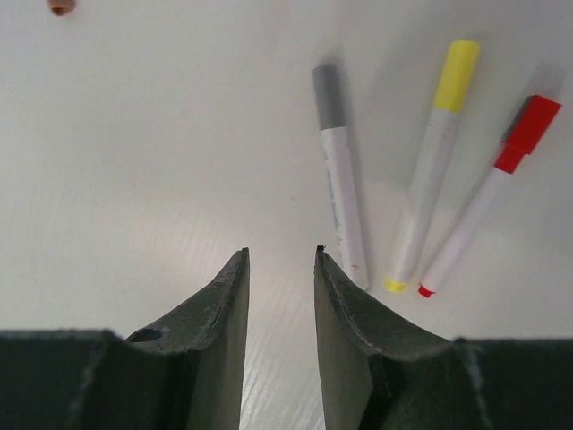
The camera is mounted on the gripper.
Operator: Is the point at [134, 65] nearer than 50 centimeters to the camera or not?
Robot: Yes
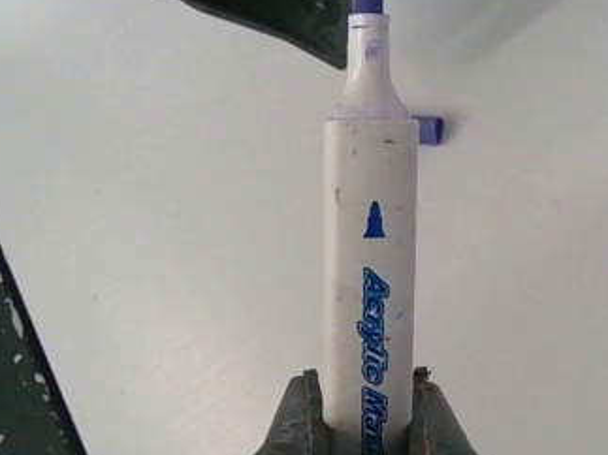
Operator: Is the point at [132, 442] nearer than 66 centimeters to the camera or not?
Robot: Yes
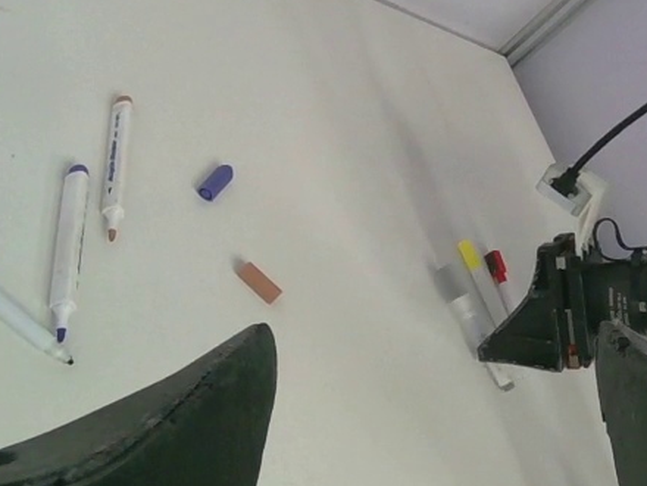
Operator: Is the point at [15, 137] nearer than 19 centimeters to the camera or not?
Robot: No
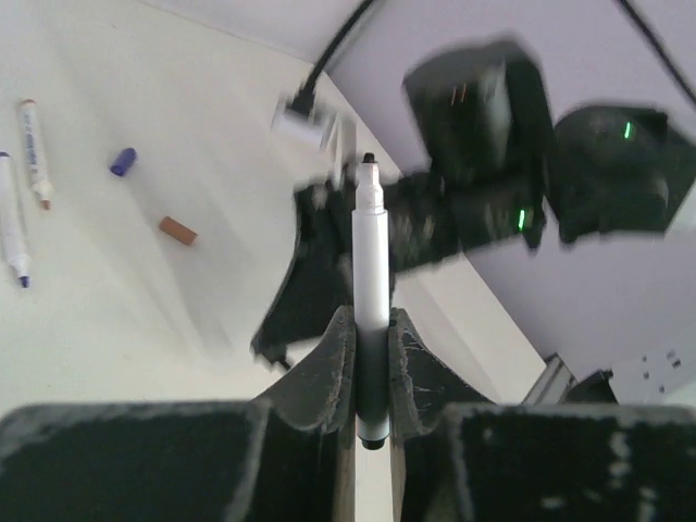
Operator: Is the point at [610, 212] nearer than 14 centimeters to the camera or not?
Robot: No
